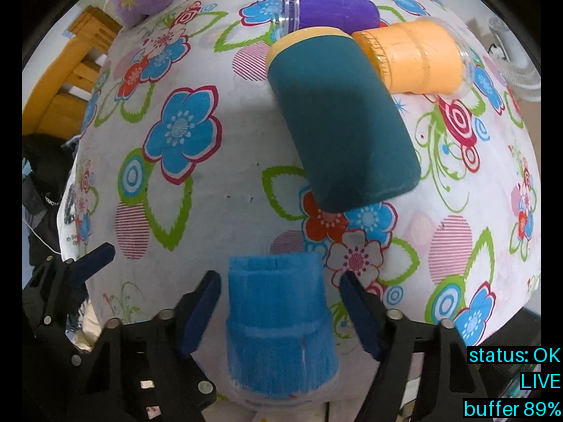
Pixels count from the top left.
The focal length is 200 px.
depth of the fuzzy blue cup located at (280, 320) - 3.2 in
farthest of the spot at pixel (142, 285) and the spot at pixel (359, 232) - the spot at pixel (142, 285)
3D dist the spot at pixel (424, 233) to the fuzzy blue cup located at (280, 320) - 4.9 in
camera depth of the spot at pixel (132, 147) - 6.0 in
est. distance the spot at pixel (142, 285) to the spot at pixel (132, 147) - 5.6 in
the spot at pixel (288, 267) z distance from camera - 3.5 in
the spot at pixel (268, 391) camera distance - 2.8 in
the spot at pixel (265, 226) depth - 5.5 in
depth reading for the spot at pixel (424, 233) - 4.9 in
